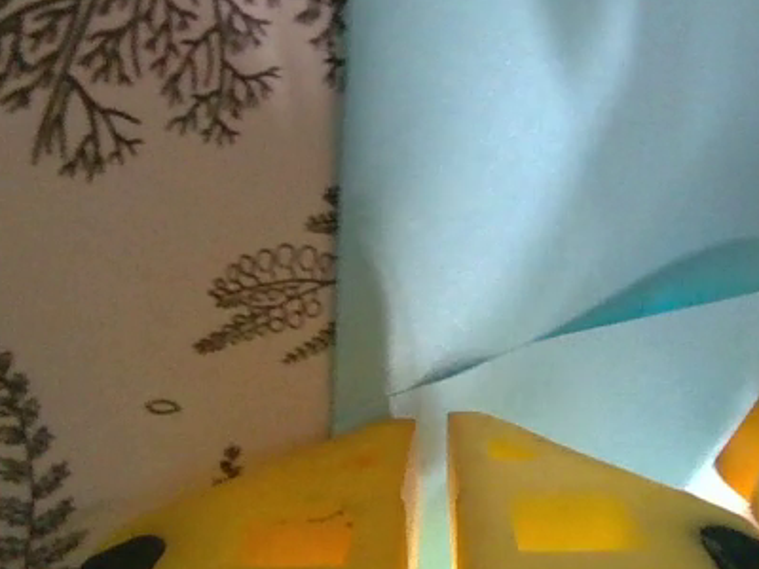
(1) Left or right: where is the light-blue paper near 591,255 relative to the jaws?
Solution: Right
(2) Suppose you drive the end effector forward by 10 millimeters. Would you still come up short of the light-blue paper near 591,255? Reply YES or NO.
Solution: YES
